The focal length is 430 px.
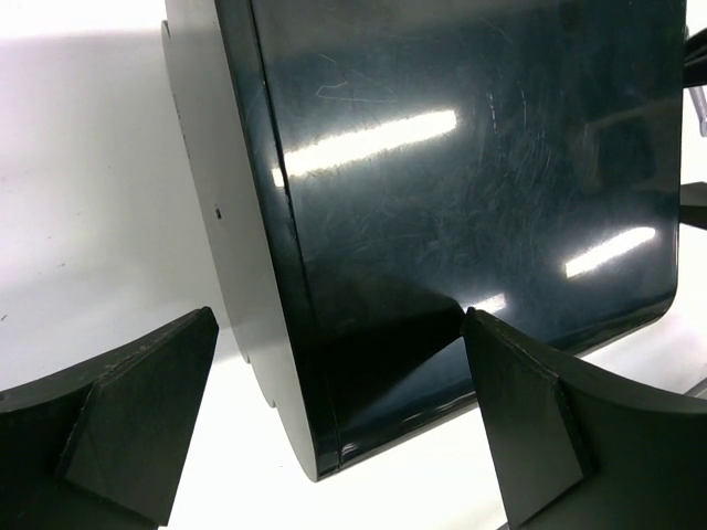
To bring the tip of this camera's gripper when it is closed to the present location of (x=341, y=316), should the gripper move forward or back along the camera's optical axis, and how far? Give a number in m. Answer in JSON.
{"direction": "back", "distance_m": 0.018}

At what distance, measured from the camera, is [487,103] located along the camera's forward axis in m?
0.140

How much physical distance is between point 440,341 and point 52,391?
11.0cm

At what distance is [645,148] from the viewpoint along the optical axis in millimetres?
177

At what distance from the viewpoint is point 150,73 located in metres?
0.254

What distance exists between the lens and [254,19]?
106 mm

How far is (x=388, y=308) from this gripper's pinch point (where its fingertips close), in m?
0.021

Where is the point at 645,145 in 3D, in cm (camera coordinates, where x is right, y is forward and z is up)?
(11.8, 17.6, 5.0)

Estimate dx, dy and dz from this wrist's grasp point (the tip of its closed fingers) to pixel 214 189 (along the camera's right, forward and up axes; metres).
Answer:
(-0.056, 0.039, 0.052)

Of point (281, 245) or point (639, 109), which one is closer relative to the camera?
point (281, 245)

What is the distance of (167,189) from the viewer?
0.879ft

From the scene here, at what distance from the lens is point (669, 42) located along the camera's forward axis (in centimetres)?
17.2

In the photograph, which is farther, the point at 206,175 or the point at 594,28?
the point at 206,175

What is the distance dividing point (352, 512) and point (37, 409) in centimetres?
35.9

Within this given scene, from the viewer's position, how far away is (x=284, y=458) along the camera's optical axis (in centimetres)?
33.4

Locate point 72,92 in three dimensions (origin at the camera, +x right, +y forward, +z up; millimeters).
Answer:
(-159, 239, 97)

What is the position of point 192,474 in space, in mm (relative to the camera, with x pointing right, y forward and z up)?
(-117, 304, -148)

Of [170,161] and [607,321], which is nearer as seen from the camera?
[607,321]

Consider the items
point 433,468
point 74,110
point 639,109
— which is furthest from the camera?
point 433,468

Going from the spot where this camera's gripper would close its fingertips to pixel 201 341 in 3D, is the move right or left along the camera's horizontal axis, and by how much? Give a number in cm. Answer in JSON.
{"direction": "left", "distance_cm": 4.3}

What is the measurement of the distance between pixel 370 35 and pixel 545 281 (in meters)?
0.108

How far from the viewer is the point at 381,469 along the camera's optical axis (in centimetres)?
37.4

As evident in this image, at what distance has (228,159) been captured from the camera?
0.138 metres

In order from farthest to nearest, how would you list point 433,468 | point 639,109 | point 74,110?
1. point 433,468
2. point 74,110
3. point 639,109
